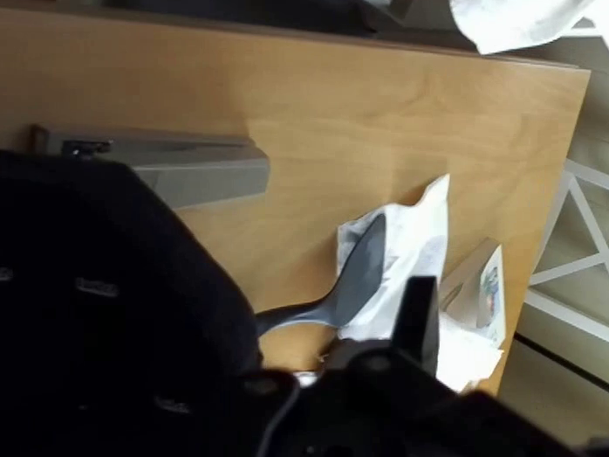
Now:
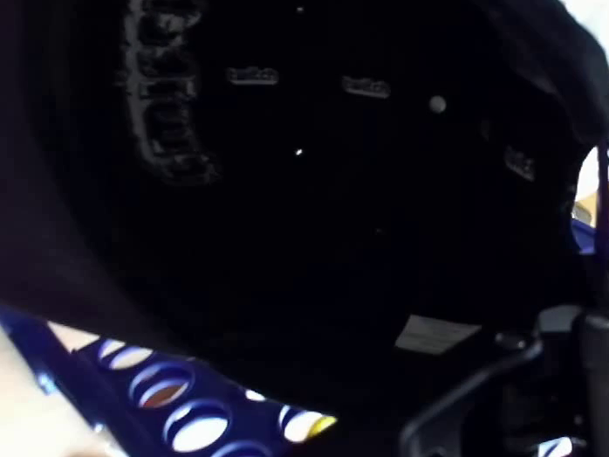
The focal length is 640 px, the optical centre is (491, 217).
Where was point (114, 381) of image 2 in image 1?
out of view
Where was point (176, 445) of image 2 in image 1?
out of view
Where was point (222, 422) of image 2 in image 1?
out of view
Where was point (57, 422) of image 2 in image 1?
out of view
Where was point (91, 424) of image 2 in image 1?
out of view
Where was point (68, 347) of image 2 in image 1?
out of view
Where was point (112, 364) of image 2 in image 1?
out of view
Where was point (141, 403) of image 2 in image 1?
out of view
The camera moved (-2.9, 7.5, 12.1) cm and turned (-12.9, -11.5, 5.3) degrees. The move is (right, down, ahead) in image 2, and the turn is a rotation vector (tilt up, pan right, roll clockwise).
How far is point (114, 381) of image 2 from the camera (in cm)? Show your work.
In image 1: out of view, so can't triangulate
Estimated depth ≈ 28.9 cm
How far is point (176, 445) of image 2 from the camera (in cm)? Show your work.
In image 1: out of view, so can't triangulate
Estimated depth ≈ 26.6 cm
